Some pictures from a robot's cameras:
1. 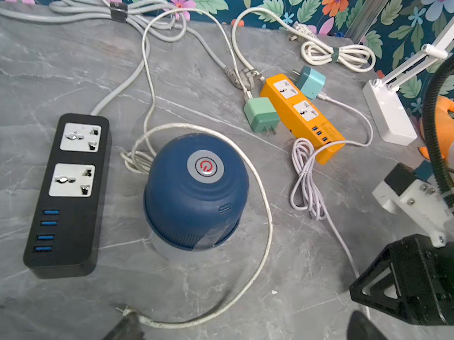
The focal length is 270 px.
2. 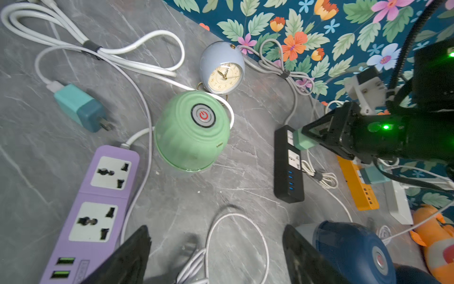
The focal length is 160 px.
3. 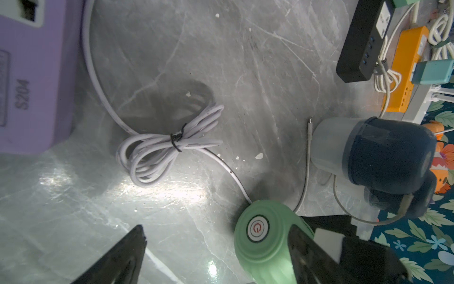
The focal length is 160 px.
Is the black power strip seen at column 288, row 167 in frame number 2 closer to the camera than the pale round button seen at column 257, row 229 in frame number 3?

No.

